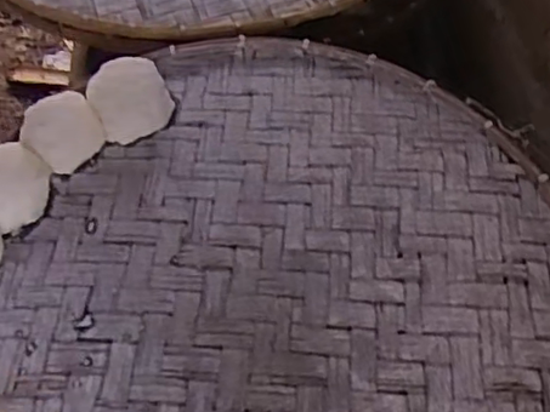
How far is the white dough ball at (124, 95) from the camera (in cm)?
81.7
